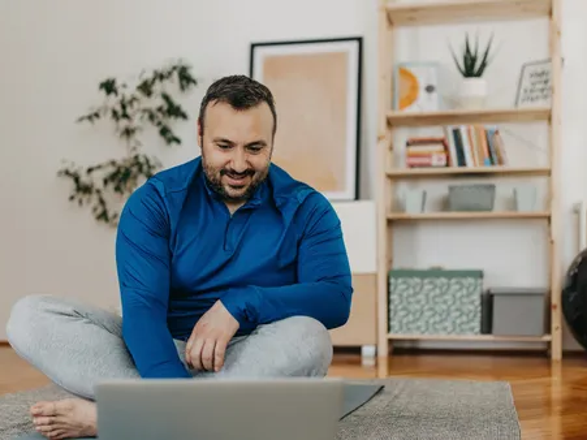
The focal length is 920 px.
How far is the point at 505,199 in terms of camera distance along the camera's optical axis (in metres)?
4.57

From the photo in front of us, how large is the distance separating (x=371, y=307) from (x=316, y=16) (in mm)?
1561

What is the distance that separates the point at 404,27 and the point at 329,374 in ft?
6.49

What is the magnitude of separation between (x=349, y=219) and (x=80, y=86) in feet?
5.78

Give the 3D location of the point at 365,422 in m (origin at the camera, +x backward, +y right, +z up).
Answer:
(-2.27, 0.18, -0.50)

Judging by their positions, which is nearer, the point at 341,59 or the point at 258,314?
the point at 258,314

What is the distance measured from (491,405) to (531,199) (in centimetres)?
199

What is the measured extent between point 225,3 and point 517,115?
166cm

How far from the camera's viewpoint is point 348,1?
15.7 feet

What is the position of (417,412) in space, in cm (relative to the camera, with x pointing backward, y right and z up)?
(-244, 33, -51)

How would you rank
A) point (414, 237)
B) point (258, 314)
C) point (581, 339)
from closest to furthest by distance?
point (258, 314), point (581, 339), point (414, 237)

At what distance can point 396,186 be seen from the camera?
4733mm

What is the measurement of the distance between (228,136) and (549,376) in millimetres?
2108

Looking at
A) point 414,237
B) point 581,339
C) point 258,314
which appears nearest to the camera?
point 258,314

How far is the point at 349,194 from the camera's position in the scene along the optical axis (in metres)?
4.60

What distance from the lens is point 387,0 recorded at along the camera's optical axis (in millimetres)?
4579

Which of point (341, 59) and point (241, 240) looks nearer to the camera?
point (241, 240)

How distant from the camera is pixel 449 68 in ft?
15.3

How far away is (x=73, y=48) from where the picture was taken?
5.12 meters

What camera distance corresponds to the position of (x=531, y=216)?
4357 millimetres

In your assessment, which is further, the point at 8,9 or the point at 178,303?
the point at 8,9

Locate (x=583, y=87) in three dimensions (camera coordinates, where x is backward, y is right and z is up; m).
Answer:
(-4.51, 1.41, 0.64)

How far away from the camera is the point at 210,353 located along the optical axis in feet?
5.79
